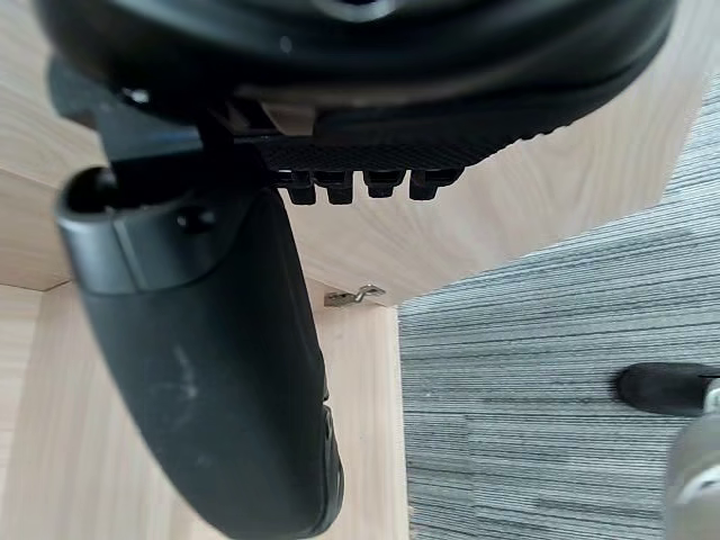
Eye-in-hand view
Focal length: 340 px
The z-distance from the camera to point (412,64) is 4.5 cm.
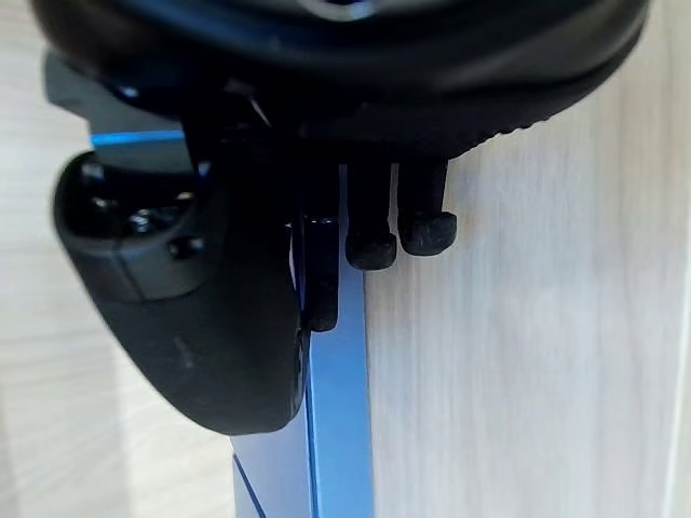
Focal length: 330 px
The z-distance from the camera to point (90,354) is 28.0 cm.
